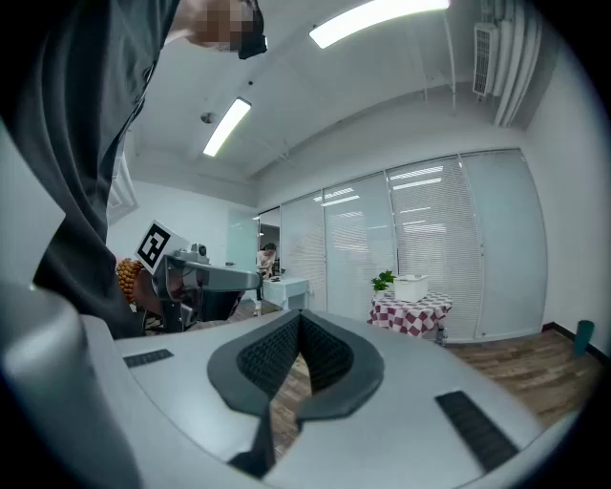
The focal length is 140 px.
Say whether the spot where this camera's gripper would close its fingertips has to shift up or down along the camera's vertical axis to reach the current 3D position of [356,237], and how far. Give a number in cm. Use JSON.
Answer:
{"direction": "up", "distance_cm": 10.4}

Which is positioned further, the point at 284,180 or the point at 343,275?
the point at 284,180

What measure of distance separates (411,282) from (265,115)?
10.029 ft

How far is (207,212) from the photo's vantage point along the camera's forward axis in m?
2.82

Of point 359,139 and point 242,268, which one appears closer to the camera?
point 359,139

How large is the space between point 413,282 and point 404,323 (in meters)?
0.37

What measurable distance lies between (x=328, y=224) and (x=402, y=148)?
5.494 feet

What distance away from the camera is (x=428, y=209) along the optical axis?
1.47 meters

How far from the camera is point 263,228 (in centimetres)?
377.4

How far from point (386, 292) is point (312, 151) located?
113.41 inches

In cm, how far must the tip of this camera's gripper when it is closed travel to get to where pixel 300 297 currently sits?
258.5

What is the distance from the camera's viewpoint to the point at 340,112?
182.8 cm

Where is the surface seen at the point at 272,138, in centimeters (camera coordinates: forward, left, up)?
(244.9, 61.8, 202.0)

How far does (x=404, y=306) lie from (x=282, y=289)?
1.62 meters

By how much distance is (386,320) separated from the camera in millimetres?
1089

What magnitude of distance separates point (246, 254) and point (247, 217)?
0.96 meters

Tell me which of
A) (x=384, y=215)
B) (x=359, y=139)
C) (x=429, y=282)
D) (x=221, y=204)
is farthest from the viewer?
(x=221, y=204)

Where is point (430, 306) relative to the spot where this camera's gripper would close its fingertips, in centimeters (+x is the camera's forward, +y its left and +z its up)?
(80.8, -106.1, -49.4)

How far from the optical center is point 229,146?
2.53m

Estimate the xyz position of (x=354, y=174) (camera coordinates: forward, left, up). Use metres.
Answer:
(2.155, -0.825, 1.084)

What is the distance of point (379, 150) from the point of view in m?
1.89

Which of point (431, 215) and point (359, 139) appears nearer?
point (431, 215)

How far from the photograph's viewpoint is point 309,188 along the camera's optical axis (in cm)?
272.7

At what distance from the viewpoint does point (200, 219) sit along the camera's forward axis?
105.99 inches

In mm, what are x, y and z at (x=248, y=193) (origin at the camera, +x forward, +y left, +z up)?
(3654, 1496, 1282)

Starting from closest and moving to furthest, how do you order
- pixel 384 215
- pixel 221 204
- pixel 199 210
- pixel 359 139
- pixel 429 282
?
1. pixel 429 282
2. pixel 384 215
3. pixel 359 139
4. pixel 199 210
5. pixel 221 204

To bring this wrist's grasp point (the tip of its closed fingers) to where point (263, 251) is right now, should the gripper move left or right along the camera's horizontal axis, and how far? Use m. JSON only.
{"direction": "left", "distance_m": 0.774}
